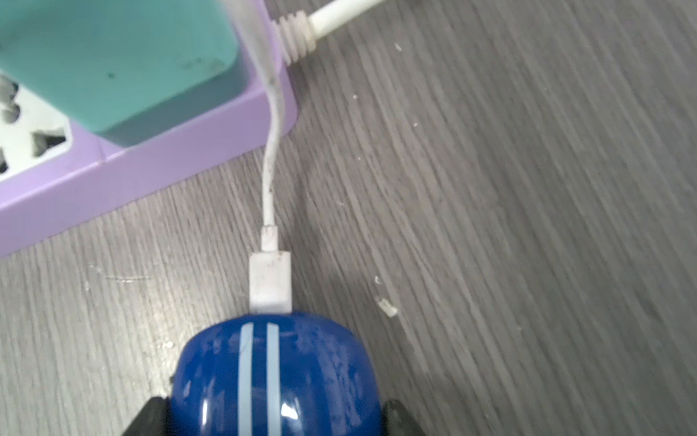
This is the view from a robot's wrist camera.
Along the camera's viewing axis, the spot at (x=7, y=327) is 0.106 metres out.
In the real scene, the spot at (x=7, y=327) and the spot at (x=126, y=241) are separated by 0.053 metres, point to point.
For the spot at (x=630, y=263) versus the spot at (x=257, y=416), the deeper object is the spot at (x=630, y=263).
In this image, the depth of the spot at (x=126, y=241) is roughly 0.112 metres.
